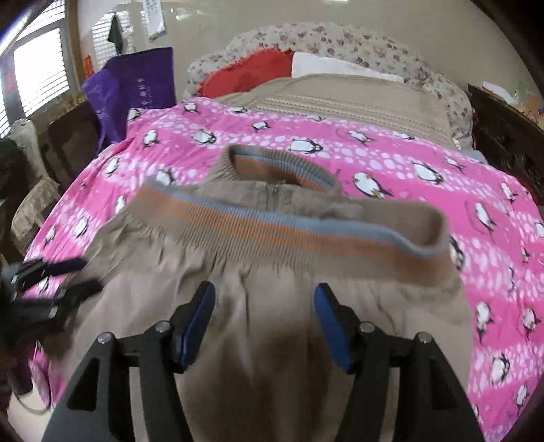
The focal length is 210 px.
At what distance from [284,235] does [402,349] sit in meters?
0.131

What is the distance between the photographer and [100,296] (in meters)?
0.144

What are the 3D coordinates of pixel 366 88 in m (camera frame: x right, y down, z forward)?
(0.308, -0.428, 0.453)

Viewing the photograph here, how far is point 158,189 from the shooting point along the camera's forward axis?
8.75 inches

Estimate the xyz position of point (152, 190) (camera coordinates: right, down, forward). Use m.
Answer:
(-0.133, -0.051, 0.223)

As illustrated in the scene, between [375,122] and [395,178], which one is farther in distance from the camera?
[375,122]

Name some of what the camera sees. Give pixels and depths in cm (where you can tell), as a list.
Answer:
- beige ribbed blanket (343, 102): 47.7 cm
- red cushion (248, 76): 60.5 cm
- white pillow (336, 69): 51.1 cm
- floral padded headboard (340, 43)
- plain beige wall (306, 17)
- purple bag (135, 90): 43.1 cm

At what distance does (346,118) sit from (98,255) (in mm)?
571

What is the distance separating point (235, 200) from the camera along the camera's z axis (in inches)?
7.92

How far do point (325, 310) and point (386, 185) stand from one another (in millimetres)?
196

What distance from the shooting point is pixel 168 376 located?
50mm

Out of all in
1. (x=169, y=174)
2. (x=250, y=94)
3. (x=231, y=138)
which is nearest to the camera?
(x=169, y=174)

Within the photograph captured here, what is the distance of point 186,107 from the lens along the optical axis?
1.309ft

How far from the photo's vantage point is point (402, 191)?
209 millimetres

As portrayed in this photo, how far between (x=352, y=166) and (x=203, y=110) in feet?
1.201

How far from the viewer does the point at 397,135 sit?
30.5cm

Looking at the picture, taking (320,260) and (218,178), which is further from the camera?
(218,178)

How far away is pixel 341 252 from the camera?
0.162 metres
